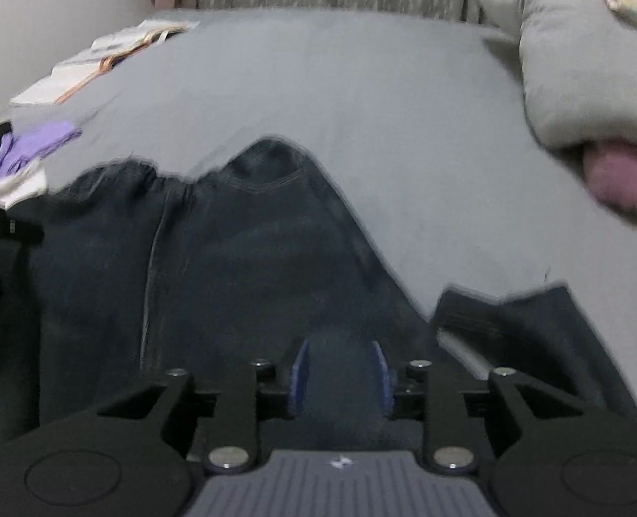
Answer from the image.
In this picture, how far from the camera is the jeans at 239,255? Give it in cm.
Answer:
31.7 cm.
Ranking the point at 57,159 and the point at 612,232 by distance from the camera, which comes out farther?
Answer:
The point at 57,159.
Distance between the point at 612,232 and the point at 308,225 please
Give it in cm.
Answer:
35.3 cm.
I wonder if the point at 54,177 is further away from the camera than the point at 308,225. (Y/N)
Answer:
Y.
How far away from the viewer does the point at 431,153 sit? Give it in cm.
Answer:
45.9 cm.
